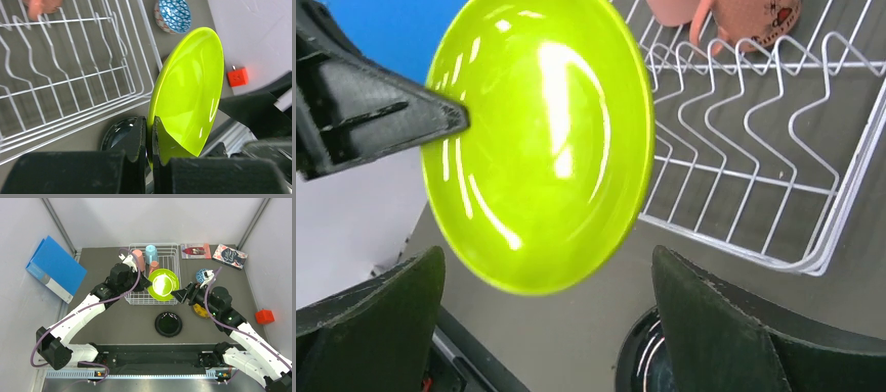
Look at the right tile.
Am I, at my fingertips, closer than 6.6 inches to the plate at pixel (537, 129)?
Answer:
Yes
